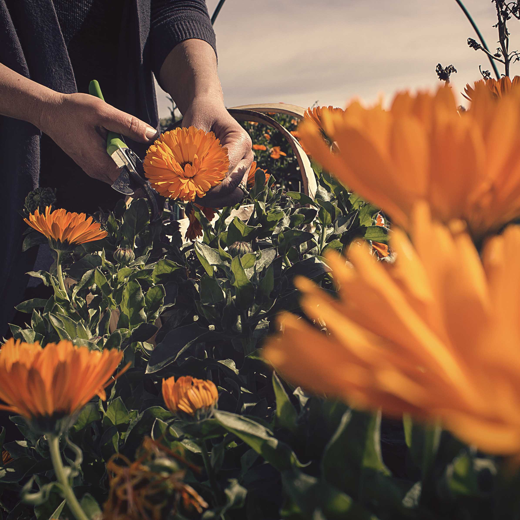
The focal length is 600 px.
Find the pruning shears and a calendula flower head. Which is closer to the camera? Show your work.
Pruning shears: at (127, 165), depth ≈ 61.1 cm
Calendula flower head: at (186, 164), depth ≈ 50.2 cm
Compare the depths: 50.2 < 61.1
Closer to the camera: calendula flower head
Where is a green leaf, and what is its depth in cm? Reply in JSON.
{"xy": [358, 458], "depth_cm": 30.0}
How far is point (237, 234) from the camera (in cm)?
50.8
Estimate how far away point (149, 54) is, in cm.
89.9
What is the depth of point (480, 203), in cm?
29.6
